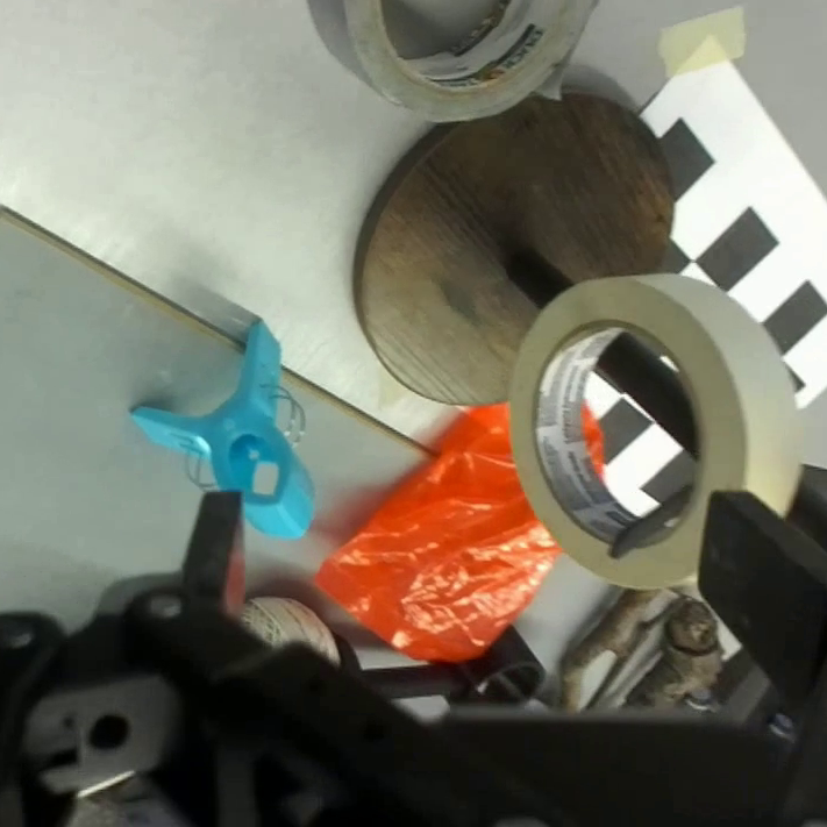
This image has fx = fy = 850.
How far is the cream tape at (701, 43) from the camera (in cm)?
42.0
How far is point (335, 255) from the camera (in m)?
0.416
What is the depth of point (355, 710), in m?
0.088
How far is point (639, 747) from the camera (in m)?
0.091
